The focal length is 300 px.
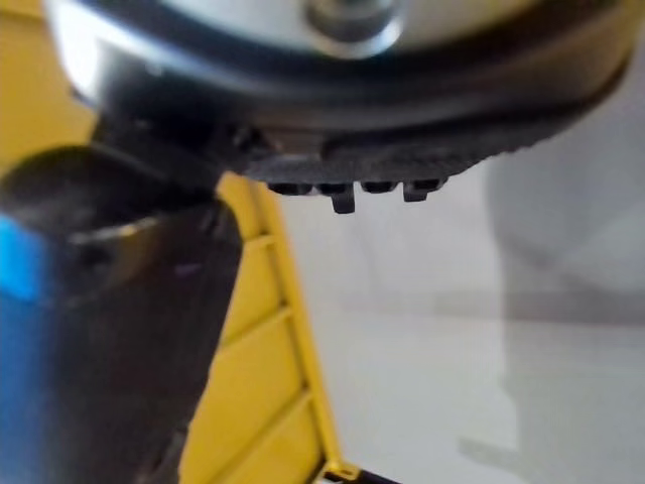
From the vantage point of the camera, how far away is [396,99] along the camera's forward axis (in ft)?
0.146

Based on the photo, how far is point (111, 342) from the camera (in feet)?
0.130

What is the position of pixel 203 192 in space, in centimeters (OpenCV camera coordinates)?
(-1.9, -0.9, 4.7)

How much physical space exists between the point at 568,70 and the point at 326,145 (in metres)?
0.037

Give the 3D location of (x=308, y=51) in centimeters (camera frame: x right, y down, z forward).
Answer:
(-0.3, -2.7, 4.2)

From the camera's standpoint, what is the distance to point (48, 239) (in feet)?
0.107

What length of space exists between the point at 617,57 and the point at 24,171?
0.272 feet

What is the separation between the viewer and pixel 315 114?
0.046 m

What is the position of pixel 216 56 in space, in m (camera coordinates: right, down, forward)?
(-0.016, -0.027, 0.042)

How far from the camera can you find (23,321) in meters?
0.034

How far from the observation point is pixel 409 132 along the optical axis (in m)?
0.049

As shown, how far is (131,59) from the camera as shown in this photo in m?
0.043

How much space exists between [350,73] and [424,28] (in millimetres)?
11

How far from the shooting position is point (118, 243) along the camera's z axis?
0.036 metres

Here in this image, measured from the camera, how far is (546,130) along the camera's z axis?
51mm

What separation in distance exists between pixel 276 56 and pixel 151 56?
0.057ft

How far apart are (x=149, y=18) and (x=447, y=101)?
1.70 inches

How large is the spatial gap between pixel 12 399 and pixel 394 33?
67 mm
